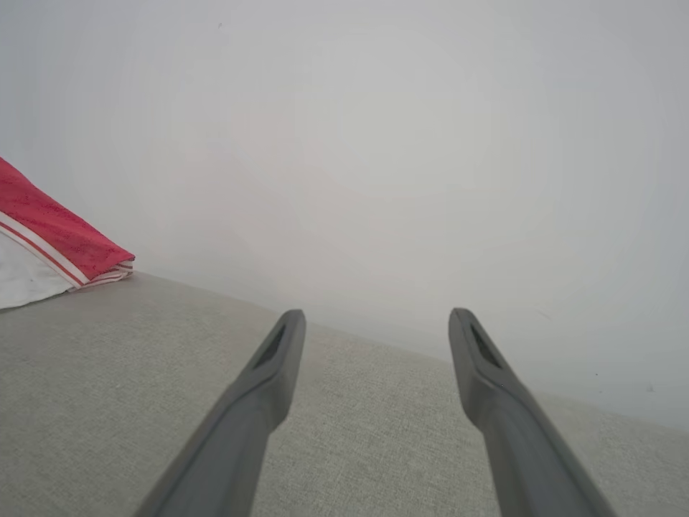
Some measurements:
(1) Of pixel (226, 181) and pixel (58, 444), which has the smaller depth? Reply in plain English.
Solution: It looks like pixel (58, 444) is nearer.
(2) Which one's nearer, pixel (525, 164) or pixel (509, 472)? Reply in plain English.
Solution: Going with pixel (509, 472).
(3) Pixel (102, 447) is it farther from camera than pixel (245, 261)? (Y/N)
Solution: N
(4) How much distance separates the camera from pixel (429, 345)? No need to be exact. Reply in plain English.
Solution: Depth: 50 cm.
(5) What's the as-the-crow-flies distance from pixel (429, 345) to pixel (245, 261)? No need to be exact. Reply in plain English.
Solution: About 32 cm, straight-line.
